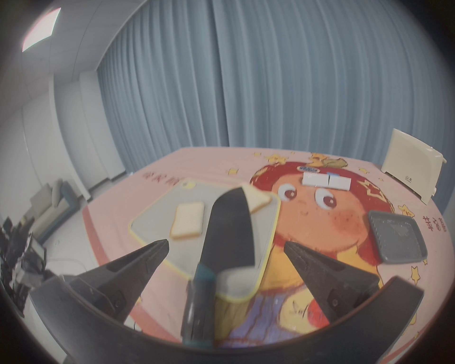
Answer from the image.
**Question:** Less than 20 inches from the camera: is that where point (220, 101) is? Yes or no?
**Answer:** no

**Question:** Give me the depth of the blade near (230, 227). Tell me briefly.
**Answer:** Looking through the camera, the blade near (230, 227) is about 17.4 centimeters away.

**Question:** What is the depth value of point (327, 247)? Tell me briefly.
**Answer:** The depth of point (327, 247) is 13.0 centimeters.

